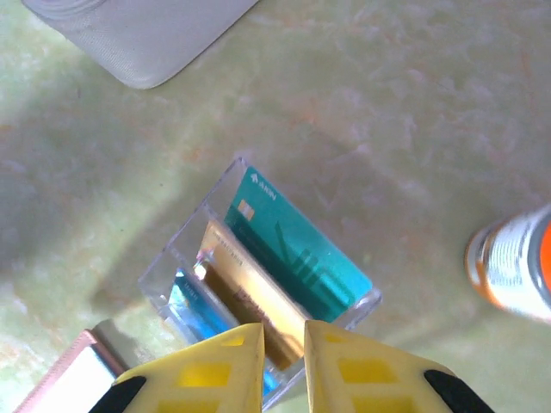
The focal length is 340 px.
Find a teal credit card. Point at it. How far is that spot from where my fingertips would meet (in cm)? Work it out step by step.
Where the fingertips would meet: at (284, 338), depth ≈ 9.3 cm
Teal credit card: at (305, 262), depth ≈ 17.2 cm
Ahead = object depth - fingertip depth = 17.2 - 9.3 = 7.9 cm
Right of the fingertips ≈ 1.2 cm
Down from the fingertips ≈ -0.8 cm
Distance = √(ahead² + right² + down²) = √(7.9² + 1.2² + (-0.8)²) = 8.0 cm
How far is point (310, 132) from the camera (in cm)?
24.2
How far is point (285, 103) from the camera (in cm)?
25.0
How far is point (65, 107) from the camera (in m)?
0.30
